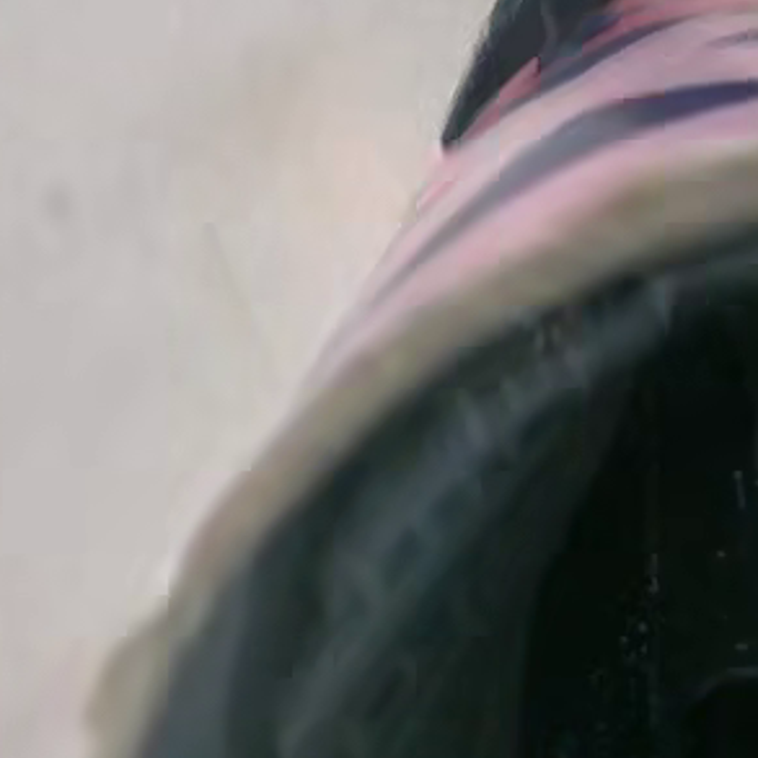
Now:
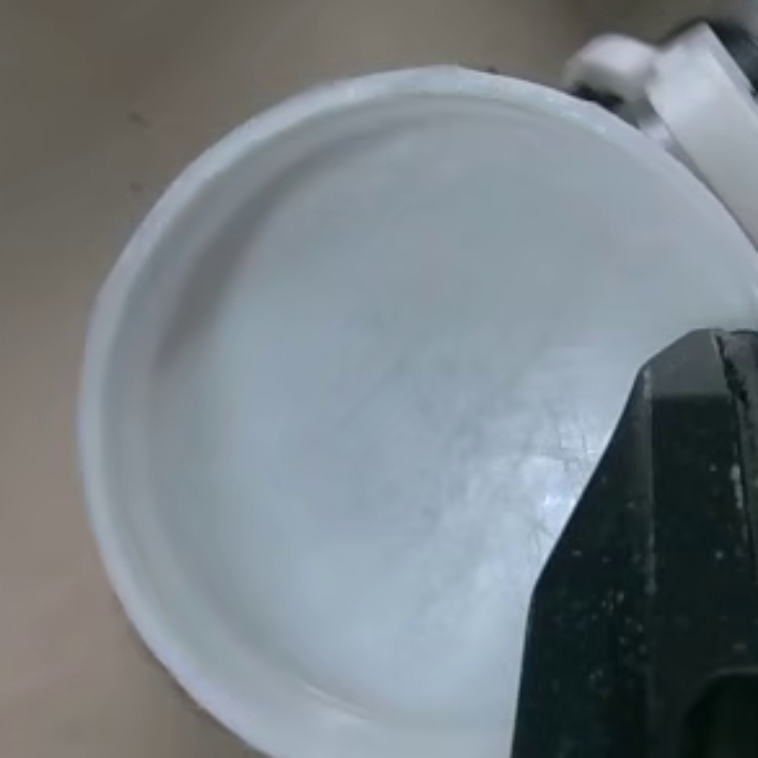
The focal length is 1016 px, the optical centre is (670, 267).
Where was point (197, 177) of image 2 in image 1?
moved
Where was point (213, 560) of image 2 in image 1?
moved
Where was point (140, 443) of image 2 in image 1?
moved
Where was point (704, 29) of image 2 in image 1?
moved
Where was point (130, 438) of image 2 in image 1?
moved
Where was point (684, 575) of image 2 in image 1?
on the gripper
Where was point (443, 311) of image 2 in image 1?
out of view
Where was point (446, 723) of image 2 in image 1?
out of view
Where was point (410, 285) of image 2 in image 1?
out of view
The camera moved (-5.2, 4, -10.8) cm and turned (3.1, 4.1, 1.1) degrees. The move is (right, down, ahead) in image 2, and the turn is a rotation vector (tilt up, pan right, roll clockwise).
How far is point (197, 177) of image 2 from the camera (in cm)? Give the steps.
In image 1: it moved, so can't triangulate
Depth: about 9.1 cm
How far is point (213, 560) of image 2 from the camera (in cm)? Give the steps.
In image 1: it moved, so can't triangulate
Depth: about 9.7 cm
